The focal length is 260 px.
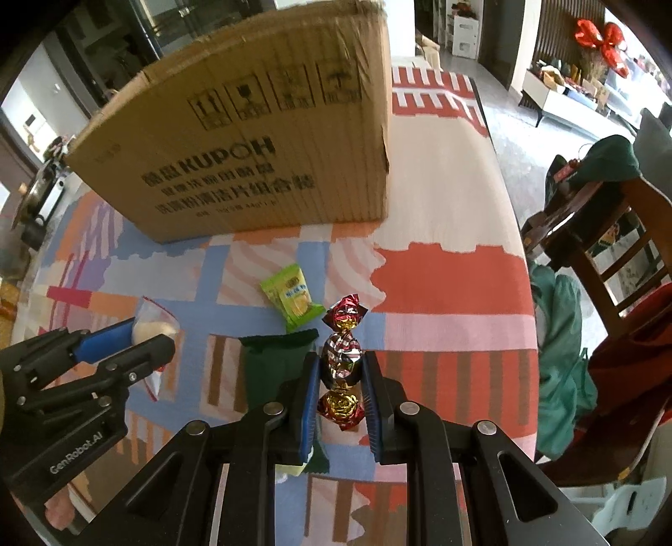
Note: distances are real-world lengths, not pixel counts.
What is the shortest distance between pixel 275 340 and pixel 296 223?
92 mm

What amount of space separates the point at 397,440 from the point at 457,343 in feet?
0.336

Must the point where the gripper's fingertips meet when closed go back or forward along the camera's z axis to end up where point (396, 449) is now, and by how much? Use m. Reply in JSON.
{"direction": "back", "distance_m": 0.065}

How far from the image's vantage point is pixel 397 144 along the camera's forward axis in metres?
0.226

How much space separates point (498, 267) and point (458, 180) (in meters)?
0.089

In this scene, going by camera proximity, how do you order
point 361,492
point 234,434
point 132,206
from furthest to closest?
point 132,206
point 361,492
point 234,434

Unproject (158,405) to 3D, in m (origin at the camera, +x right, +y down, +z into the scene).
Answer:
(-0.150, 0.096, 0.160)

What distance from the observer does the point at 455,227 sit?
182 millimetres

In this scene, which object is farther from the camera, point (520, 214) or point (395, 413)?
point (520, 214)

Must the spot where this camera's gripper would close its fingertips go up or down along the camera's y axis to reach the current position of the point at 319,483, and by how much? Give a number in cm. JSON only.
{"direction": "down", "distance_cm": 8.5}

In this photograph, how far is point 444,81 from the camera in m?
0.283

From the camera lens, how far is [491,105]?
1371 millimetres

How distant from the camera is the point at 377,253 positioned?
183 mm

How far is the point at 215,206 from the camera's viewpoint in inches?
6.68

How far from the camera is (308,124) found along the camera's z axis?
4.19 inches

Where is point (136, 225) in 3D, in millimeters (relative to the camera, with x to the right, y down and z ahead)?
(-189, -60, 181)

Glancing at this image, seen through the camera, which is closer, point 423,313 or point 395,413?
point 395,413

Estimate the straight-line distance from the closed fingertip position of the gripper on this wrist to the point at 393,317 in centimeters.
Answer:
5.1

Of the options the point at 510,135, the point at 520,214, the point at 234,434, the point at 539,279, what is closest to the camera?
the point at 234,434

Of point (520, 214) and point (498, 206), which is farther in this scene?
point (520, 214)

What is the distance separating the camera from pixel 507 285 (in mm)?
159

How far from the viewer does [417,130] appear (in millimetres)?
233

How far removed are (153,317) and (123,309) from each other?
0.127m

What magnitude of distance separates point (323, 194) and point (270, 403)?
13.0cm

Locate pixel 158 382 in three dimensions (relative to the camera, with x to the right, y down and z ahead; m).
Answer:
(-0.116, 0.060, 0.128)

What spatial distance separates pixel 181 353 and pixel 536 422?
270 mm

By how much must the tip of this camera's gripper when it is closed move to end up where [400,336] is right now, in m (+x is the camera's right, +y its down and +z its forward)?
(0.037, -0.007, 0.029)
